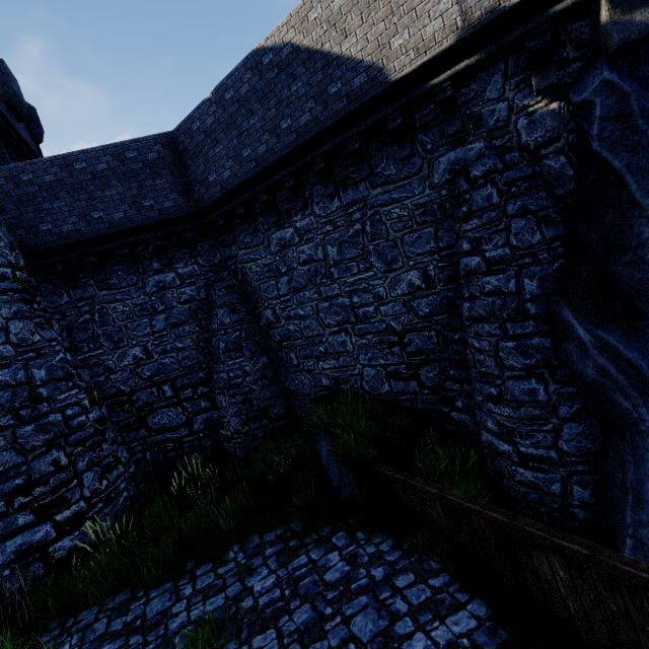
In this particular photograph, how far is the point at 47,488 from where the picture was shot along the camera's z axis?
24.9ft

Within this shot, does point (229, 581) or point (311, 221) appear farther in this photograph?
point (311, 221)

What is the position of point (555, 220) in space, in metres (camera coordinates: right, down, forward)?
(4.01, -1.81, 5.64)

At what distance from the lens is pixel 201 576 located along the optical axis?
240 inches

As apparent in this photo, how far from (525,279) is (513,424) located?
2534mm

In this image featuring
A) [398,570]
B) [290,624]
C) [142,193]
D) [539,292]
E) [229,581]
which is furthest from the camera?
[142,193]

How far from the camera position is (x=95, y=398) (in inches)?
363

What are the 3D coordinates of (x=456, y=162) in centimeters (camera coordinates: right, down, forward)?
(266, -325, 652)

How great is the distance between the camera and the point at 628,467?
455 cm

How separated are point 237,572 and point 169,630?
1.21 m

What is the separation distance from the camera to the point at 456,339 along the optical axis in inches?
283

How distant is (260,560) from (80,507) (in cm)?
508

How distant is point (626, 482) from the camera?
4.57 metres

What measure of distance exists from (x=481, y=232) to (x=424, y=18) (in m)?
3.92

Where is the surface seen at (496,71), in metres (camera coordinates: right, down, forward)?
(3.09, -4.54, 5.83)

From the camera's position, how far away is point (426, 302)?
24.9 ft

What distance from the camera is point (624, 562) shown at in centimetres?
279

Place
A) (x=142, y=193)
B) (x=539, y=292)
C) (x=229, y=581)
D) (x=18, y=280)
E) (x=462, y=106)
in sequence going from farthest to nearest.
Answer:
(x=142, y=193) → (x=18, y=280) → (x=462, y=106) → (x=229, y=581) → (x=539, y=292)

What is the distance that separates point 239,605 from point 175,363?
772 centimetres

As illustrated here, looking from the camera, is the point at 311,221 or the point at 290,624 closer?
the point at 290,624

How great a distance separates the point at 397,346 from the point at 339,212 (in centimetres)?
371

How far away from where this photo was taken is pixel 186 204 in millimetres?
10375

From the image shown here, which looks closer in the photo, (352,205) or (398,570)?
(398,570)
